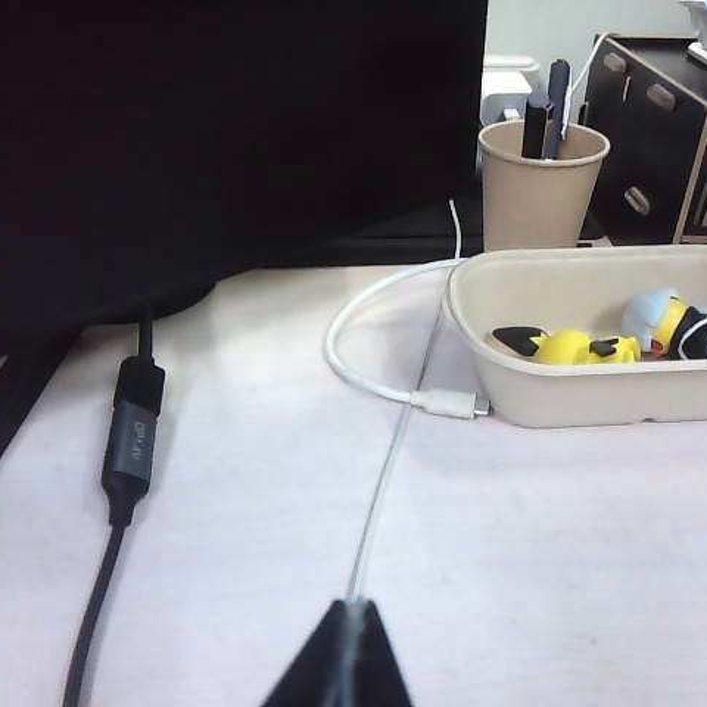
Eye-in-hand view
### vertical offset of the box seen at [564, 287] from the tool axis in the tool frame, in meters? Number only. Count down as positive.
0.073

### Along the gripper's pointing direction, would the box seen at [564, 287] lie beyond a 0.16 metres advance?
yes

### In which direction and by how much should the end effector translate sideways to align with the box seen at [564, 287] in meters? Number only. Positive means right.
0.089

